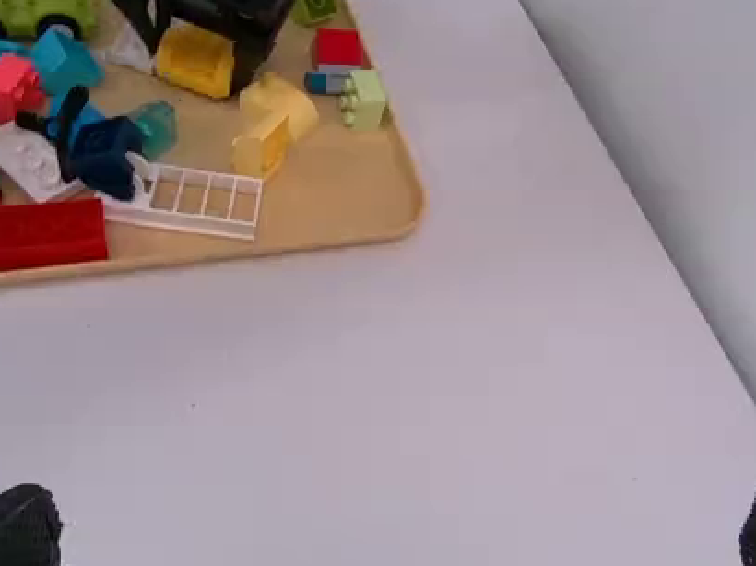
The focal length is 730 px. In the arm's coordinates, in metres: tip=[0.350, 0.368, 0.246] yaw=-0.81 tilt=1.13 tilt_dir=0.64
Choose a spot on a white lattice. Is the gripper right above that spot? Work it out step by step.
White lattice: pixel (220, 201)
Going straight down, the gripper lands: below the picture
Gap right in the picture ~ -0.056 m
Gap up in the picture ~ 0.279 m
Picture right, in the arm's axes = (cos(yaw), sin(yaw)) = (cos(-0.81), sin(-0.81)) = (0.689, -0.724)
Picture up, in the arm's axes = (-sin(yaw), cos(yaw)) = (0.724, 0.689)
Move = gap right * picture right + gap up * picture up = -0.056 * (0.689, -0.724) + 0.279 * (0.724, 0.689) = (0.163, 0.233) m
Goal = tip + move = (0.350, 0.368) + (0.163, 0.233) = (0.513, 0.601) m
Length of the move = sqrt(0.163**2 + 0.233**2) = 0.284 m
Lined up (within 0.02 m)? 0.284 >= 0.02, so no
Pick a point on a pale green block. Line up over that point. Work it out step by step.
Pale green block: pixel (366, 100)
Going straight down, the gripper lands: below the picture
Gap right in the picture ~ 0.031 m
Gap up in the picture ~ 0.367 m
Picture right, in the arm's axes = (cos(yaw), sin(yaw)) = (cos(-0.81), sin(-0.81)) = (0.689, -0.724)
Picture up, in the arm's axes = (-sin(yaw), cos(yaw)) = (0.724, 0.689)
Move = gap right * picture right + gap up * picture up = 0.031 * (0.689, -0.724) + 0.367 * (0.724, 0.689) = (0.287, 0.230) m
Goal = tip + move = (0.350, 0.368) + (0.287, 0.230) = (0.637, 0.598) m
Length of the move = sqrt(0.287**2 + 0.230**2) = 0.368 m
Lined up already (within 0.02 m)? 0.368 >= 0.02, so no
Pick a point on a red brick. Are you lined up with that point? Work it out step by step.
Red brick: pixel (43, 236)
Going straight down, the gripper lands: below the picture
Gap right in the picture ~ -0.144 m
Gap up in the picture ~ 0.220 m
Picture right, in the arm's axes = (cos(yaw), sin(yaw)) = (cos(-0.81), sin(-0.81)) = (0.689, -0.724)
Picture up, in the arm's axes = (-sin(yaw), cos(yaw)) = (0.724, 0.689)
Move = gap right * picture right + gap up * picture up = -0.144 * (0.689, -0.724) + 0.220 * (0.724, 0.689) = (0.060, 0.256) m
Goal = tip + move = (0.350, 0.368) + (0.060, 0.256) = (0.410, 0.624) m
Length of the move = sqrt(0.060**2 + 0.256**2) = 0.263 m
Lined up (within 0.02 m)? 0.263 >= 0.02, so no
